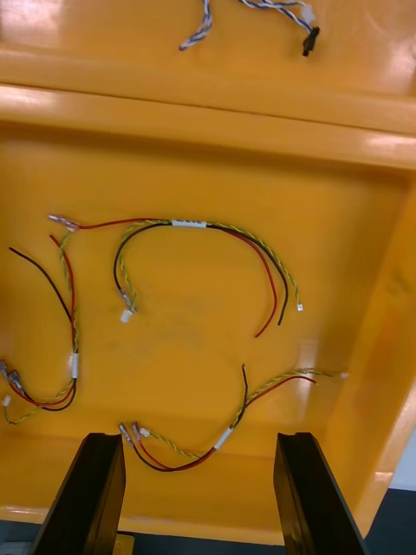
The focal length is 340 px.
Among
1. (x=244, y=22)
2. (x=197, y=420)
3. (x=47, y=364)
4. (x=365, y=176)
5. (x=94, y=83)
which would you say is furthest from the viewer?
(x=197, y=420)

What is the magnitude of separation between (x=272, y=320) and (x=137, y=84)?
188 millimetres

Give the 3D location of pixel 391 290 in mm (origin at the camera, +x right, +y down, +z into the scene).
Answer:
(135, 9, 241)

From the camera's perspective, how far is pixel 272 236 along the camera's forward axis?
24.3cm

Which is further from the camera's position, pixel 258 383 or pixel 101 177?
pixel 258 383

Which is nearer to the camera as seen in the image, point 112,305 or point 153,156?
point 153,156

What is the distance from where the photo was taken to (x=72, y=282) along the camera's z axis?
0.843 ft

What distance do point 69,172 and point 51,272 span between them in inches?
3.00

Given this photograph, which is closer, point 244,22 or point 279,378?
point 244,22

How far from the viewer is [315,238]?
0.799ft

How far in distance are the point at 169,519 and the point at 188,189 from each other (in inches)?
10.04

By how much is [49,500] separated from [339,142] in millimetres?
323

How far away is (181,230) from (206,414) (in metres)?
0.170

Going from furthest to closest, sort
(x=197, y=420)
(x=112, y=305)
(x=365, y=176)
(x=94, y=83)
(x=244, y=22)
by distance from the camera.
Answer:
(x=197, y=420) → (x=112, y=305) → (x=365, y=176) → (x=244, y=22) → (x=94, y=83)

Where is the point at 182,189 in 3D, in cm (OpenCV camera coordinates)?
(-1.2, -5.9, 23.1)

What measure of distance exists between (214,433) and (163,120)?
0.879 ft

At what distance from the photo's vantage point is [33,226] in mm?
242

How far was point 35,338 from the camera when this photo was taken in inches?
10.89

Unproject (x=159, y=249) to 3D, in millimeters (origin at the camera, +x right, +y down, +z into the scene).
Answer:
(-29, -20, 247)

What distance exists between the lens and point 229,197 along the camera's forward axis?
0.233 metres

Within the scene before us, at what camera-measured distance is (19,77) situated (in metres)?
0.151

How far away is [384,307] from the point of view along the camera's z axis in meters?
0.248

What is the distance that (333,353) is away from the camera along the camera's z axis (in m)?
0.281
